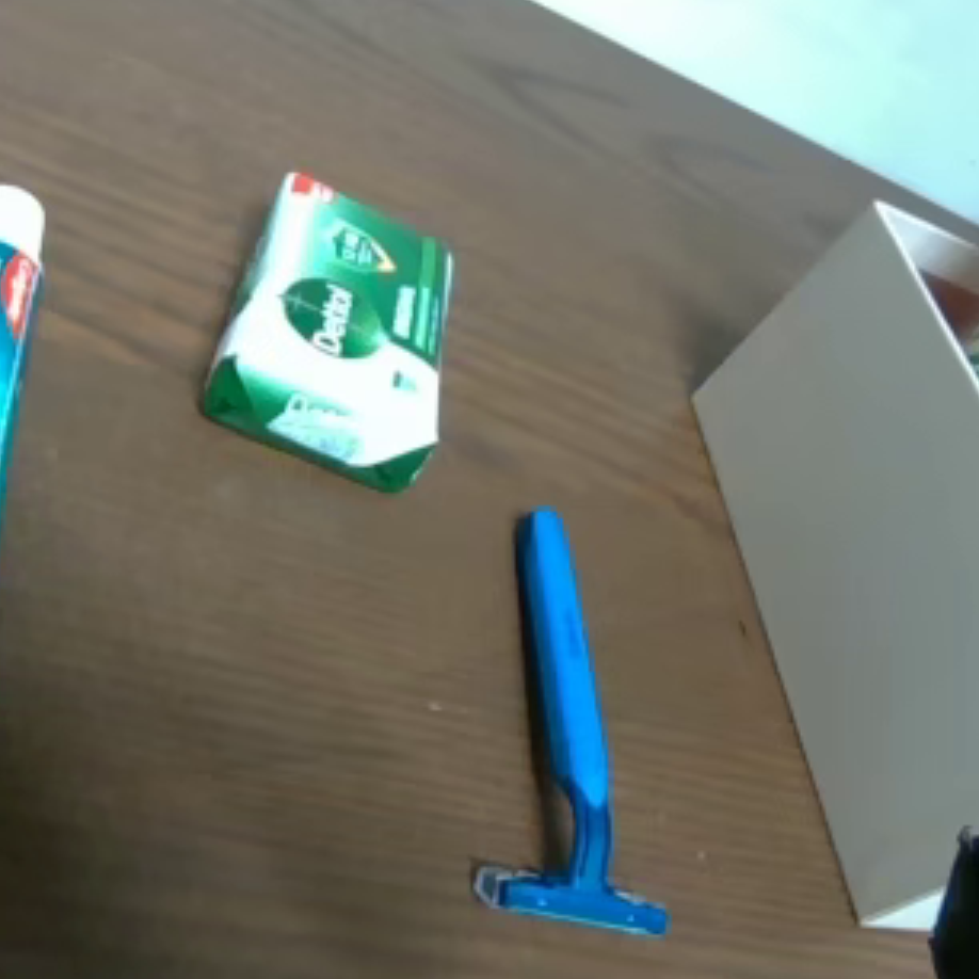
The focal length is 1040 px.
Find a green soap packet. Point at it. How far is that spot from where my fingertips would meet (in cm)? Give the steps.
Where the fingertips would meet: at (414, 901), depth ≈ 9.5 cm
Green soap packet: at (327, 366), depth ≈ 25.5 cm
Forward = object depth - fingertip depth = 25.5 - 9.5 = 16.0 cm
Right of the fingertips ≈ -2.3 cm
Down from the fingertips ≈ -7.5 cm
Straight-line distance = √(forward² + right² + down²) = √(16.0² + (-2.3)² + (-7.5)²) = 17.8 cm
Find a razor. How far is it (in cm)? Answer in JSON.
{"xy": [567, 897], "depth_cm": 21.7}
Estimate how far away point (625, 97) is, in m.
0.522
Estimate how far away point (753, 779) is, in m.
0.279
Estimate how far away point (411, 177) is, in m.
0.382
